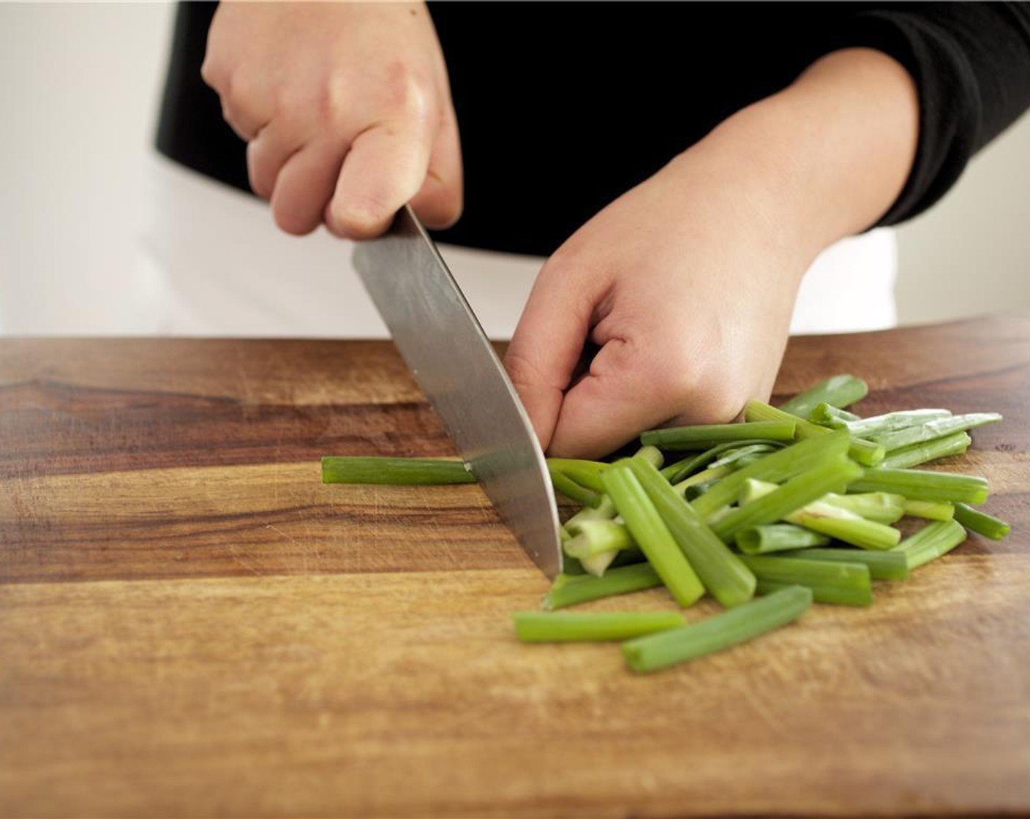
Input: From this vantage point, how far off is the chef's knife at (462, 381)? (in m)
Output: 0.689m
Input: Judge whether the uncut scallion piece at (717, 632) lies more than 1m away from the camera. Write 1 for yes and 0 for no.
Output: 0
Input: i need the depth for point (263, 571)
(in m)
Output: 0.619m
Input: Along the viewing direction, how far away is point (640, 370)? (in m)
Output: 0.661m
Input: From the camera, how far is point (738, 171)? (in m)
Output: 0.732m
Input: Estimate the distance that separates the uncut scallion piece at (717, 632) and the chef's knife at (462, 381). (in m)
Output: 0.162m
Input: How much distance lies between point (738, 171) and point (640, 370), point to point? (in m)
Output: 0.116m
